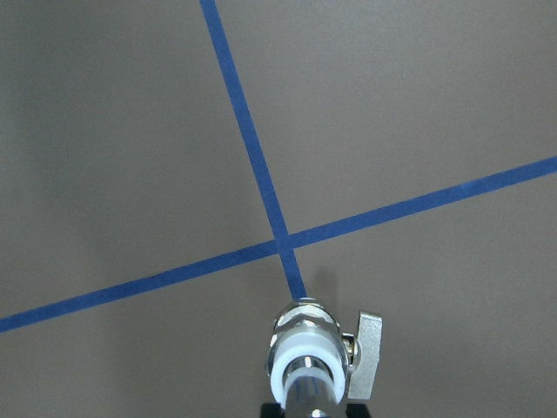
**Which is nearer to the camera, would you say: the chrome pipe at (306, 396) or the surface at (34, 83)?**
chrome pipe at (306, 396)

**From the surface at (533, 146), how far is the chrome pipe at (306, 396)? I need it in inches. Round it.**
9

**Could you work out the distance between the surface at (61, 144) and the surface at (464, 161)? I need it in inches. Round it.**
11

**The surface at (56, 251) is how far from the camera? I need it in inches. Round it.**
11

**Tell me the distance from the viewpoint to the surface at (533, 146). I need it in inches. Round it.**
10

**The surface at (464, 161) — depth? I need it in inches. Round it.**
10

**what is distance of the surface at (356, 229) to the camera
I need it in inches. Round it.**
11

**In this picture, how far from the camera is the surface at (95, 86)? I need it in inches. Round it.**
11

